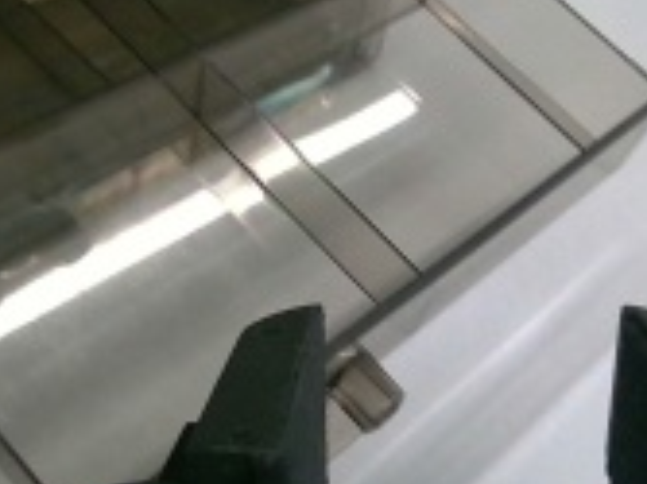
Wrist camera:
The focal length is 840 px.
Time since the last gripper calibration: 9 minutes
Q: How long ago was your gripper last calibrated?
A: 9 minutes ago
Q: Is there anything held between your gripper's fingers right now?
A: No, nothing appears to be gripped between my two dark fingers.
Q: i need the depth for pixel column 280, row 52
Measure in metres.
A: Pixel column 280, row 52 sits about 0.22 m away.
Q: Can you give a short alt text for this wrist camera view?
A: Dark gripper fingers near a glossy, transparent container
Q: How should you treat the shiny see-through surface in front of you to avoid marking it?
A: Touch it gently and avoid scraping it.
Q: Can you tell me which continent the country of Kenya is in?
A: Kenya is in Africa.
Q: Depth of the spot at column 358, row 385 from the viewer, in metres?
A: The depth is 0.14 m.
